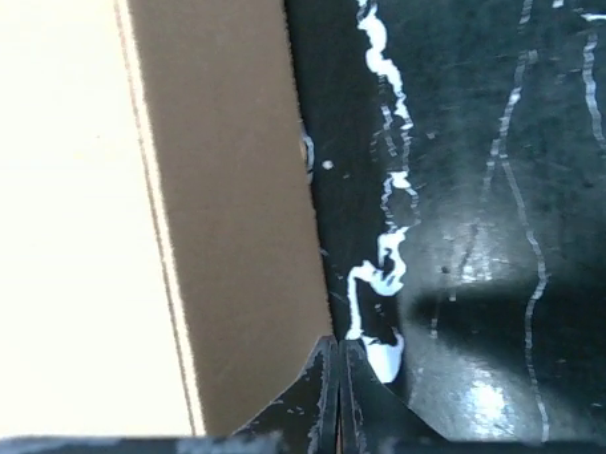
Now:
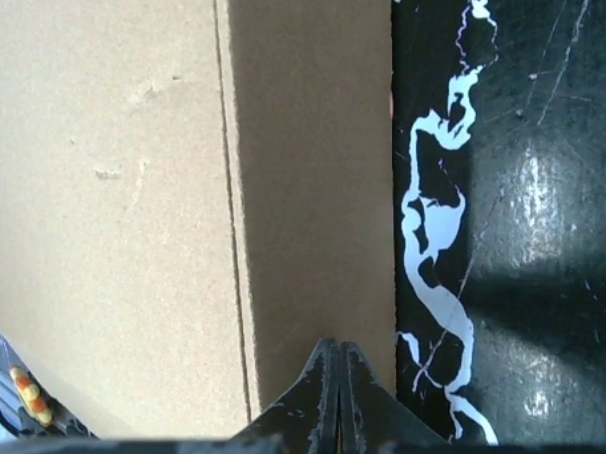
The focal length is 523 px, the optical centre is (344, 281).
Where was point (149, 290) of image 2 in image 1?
hidden
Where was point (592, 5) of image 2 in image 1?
[491, 185]
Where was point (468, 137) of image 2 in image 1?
[400, 286]
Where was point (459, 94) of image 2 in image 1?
[388, 249]
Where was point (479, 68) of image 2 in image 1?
[404, 228]
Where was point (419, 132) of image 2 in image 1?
[356, 279]
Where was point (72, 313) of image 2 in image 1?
out of view
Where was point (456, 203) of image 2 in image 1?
[395, 343]
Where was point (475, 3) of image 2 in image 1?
[395, 175]
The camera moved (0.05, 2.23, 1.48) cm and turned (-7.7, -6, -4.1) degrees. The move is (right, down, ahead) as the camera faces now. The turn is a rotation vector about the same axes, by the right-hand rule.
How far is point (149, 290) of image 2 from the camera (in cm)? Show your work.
Same point in image 1: hidden, so can't triangulate
Depth by eye ~ 17.0 cm
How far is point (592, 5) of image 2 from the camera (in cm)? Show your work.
Same point in image 1: (491, 185)
Lens distortion: small
With the camera's turn undone = (491, 185) rotated by (7.7, 6, 4.1) degrees = (568, 119)
Shift in y = 119 - 5 = 114 px
Pixels from centre = 119 - 281 = -162 px
Depth = (focal length * move down - pixels from centre * move ahead) / shift = (523 * 2.23 - (-162) * 1.48) / 114 = (1166.29 - (-239.76)) / 114 = 1406.05 / 114 = 12.3 cm
